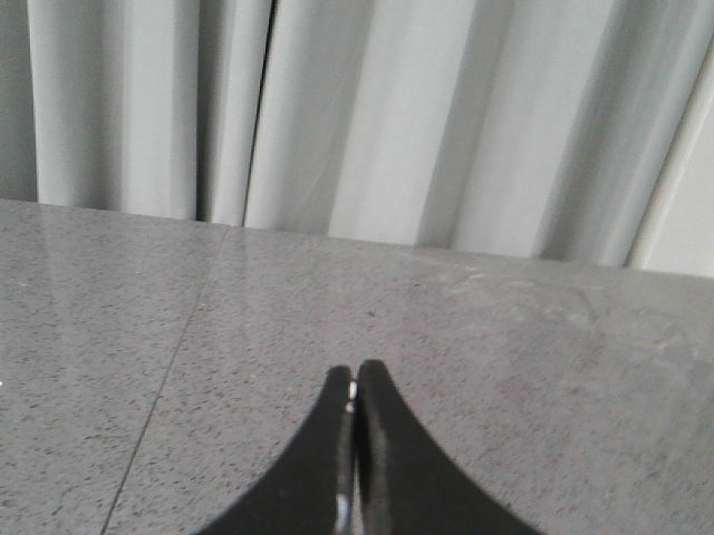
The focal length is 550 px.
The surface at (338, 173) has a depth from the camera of 73.8 centimetres.
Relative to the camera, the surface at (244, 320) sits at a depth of 50.5 centimetres.
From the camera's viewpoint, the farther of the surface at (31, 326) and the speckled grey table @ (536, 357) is the speckled grey table @ (536, 357).
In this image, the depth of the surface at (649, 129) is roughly 70.4 centimetres.
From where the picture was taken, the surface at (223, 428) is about 37.7 centimetres away.
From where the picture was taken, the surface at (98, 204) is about 71.5 centimetres away.
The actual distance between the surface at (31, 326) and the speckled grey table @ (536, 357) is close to 44.1 centimetres.
